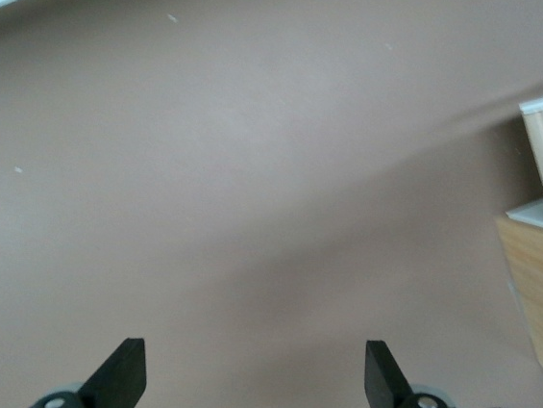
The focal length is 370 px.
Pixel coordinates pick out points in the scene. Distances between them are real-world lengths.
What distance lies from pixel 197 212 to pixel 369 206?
25.4cm

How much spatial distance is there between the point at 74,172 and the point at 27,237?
12.6cm

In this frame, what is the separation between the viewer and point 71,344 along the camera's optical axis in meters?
0.594

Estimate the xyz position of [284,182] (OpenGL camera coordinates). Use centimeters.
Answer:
(2.0, 3.1, -54.5)

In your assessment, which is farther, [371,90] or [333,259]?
[333,259]

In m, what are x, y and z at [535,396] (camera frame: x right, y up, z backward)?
(0.425, -0.310, -0.581)

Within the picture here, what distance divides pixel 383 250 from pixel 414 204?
8.2cm

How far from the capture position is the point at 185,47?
1.716ft

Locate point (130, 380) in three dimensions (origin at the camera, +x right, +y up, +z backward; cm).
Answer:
(-5.2, -6.4, -13.6)

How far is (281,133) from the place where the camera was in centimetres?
53.5

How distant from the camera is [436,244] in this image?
1.808ft

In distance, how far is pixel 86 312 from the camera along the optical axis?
0.584 meters

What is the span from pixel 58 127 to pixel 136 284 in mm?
257

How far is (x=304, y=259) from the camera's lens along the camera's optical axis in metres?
0.561

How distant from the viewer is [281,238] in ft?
1.828

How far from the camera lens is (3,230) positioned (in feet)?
1.867

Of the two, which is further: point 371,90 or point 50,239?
point 50,239

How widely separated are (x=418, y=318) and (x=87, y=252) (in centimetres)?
51.7

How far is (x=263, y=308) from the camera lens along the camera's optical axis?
574 millimetres

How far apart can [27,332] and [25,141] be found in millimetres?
298
